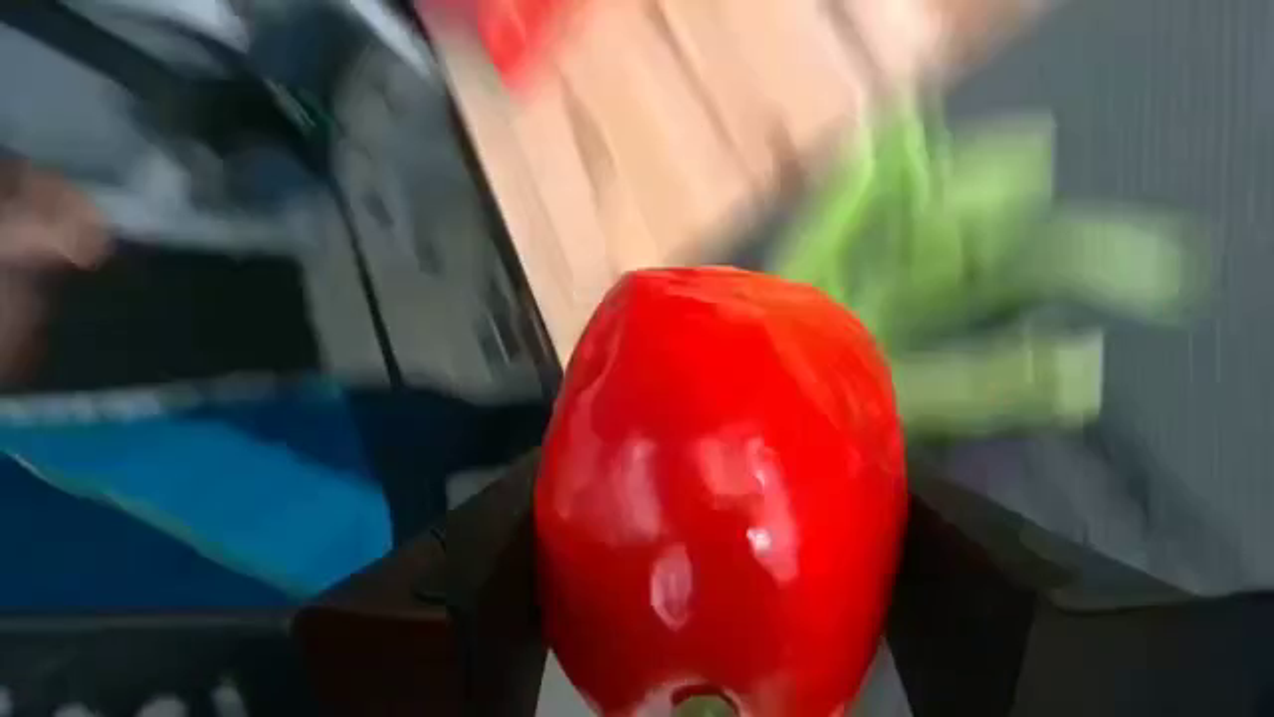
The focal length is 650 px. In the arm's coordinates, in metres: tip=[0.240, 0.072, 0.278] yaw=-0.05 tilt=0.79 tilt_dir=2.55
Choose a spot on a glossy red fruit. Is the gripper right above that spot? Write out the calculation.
Glossy red fruit: at (723, 484)
Going straight down, the gripper lands at: (1042, 401)
Gap right in the image ≈ 0.023 m, after correcting for the viewing angle (in raw pixels, the point is left of the landing spot)
Gap up in the image ≈ 0.003 m
Image right, in the arm's axes = (cos(yaw), sin(yaw)) = (cos(-0.05), sin(-0.05)) = (0.999, -0.050)
Image up, in the arm's axes = (-sin(yaw), cos(yaw)) = (0.050, 0.999)
Move = gap right × image right + gap up × image up = 0.023 × (0.999, -0.050) + 0.003 × (0.050, 0.999) = (0.023, 0.002) m
Target = tip + move = (0.240, 0.072) + (0.023, 0.002) = (0.263, 0.074) m
Length of the move = √(0.023² + 0.002²) = 0.023 m
Lined up (within 0.02 m)? 0.023 ≥ 0.02, so no
